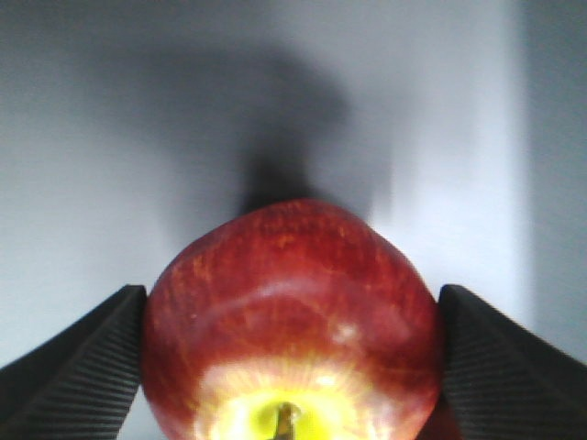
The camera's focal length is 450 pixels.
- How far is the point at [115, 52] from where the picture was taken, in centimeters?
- 16.1 centimeters
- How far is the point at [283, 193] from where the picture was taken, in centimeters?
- 17.4 centimeters
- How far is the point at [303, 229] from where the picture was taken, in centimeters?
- 10.7 centimeters
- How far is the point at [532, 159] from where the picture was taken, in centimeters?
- 16.6 centimeters
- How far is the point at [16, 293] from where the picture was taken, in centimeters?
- 19.2 centimeters
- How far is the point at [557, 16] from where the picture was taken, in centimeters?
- 15.1 centimeters
